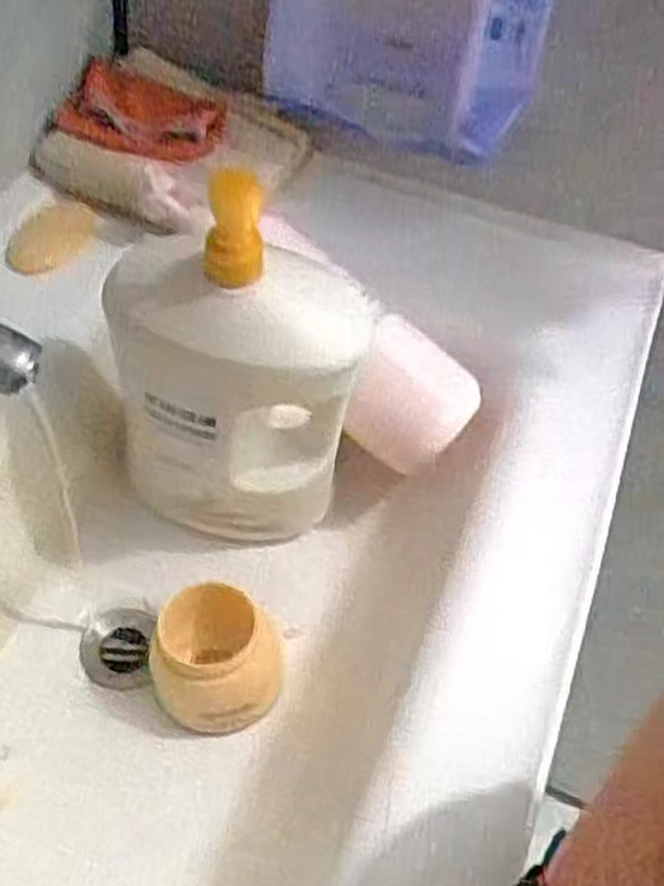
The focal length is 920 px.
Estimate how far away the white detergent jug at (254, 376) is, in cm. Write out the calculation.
Opposite edges: (240, 167), (243, 542)
True size ≈ 22.6 cm
Apparent size = sqrt((243 - 240)^2 + (542 - 167)^2) = 375 px
Depth = focal length * true size / apparent size = 920 * 22.6 / 375 = 55.4 cm
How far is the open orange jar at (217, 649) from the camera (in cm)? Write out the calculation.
Opposite edges: (216, 581), (216, 735)
True size ≈ 9.5 cm
Apparent size = 735 - 581 = 154 px
Depth = focal length * true size / apparent size = 920 * 9.5 / 154 = 56.8 cm
